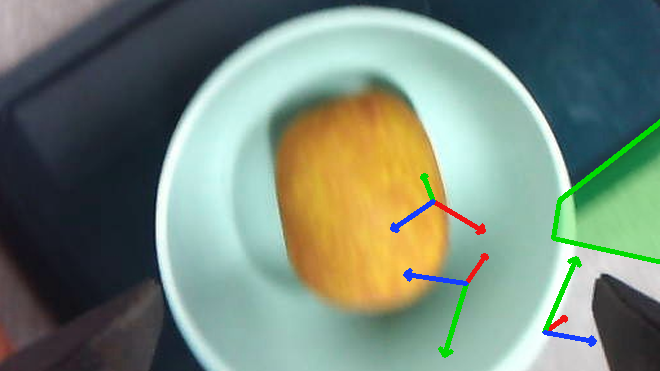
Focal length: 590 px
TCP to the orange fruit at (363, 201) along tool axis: 0.063 m
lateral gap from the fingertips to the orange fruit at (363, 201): left: 0.006 m
